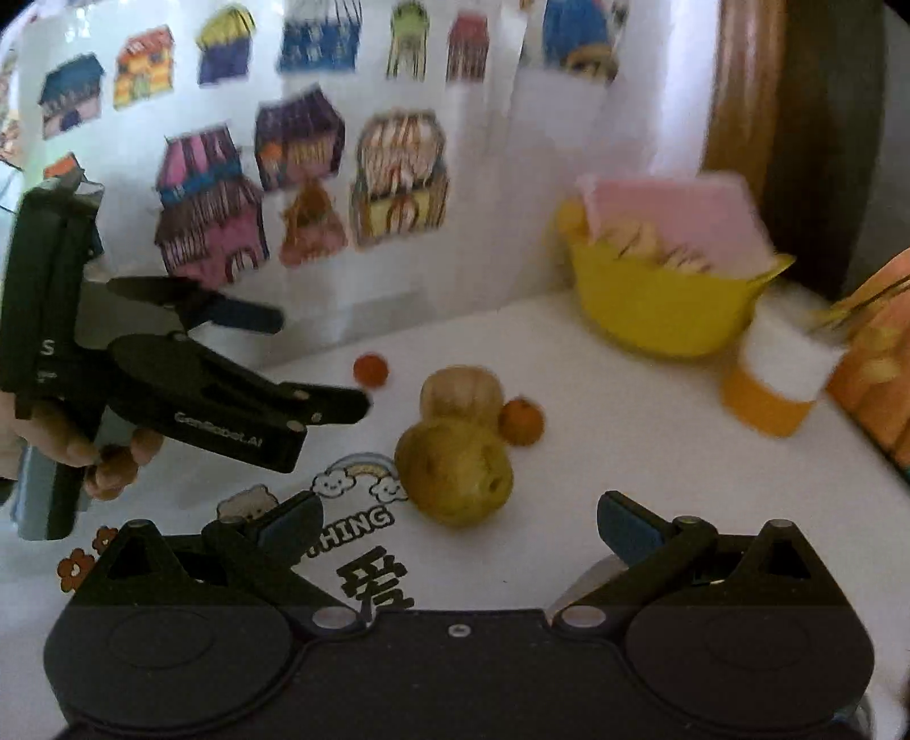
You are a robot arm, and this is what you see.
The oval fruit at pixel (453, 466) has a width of 0.05 metres.
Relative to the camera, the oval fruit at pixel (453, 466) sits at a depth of 0.19 metres.
